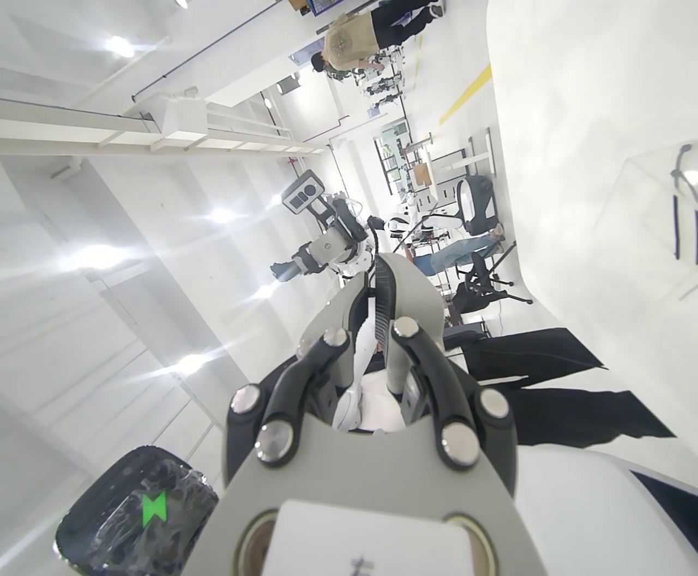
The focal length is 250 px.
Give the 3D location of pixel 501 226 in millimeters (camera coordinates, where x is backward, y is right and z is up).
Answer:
(-2821, 1539, 498)

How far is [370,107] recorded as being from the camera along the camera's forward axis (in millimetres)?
6139

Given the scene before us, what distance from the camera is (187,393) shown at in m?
4.251

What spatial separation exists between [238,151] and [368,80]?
349.2cm

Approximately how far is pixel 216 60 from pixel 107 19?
1495mm

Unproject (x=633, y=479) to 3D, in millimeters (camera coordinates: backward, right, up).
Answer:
(-322, 353, -282)

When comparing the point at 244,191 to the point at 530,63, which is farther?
the point at 244,191

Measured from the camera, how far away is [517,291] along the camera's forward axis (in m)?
2.838

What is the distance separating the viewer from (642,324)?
0.893 ft

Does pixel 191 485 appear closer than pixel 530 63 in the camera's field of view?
No

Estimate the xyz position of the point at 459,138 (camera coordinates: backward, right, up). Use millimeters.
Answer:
(-3581, 1323, 1932)

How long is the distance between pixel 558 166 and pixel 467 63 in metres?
2.948

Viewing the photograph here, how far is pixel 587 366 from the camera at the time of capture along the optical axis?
0.791 metres

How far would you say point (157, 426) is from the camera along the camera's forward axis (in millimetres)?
4076

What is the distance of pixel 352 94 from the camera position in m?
6.075

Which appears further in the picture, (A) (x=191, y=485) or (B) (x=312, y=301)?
(B) (x=312, y=301)

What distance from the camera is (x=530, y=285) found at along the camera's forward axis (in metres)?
0.569

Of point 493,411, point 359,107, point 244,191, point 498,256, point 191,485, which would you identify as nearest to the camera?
point 493,411

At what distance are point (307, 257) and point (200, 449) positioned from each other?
5.344 metres

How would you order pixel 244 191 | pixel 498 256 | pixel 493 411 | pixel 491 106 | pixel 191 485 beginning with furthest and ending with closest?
pixel 244 191
pixel 498 256
pixel 491 106
pixel 191 485
pixel 493 411

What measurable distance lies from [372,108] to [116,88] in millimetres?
4878

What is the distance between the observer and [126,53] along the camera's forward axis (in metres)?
4.071

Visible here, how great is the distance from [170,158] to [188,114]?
1.046 meters
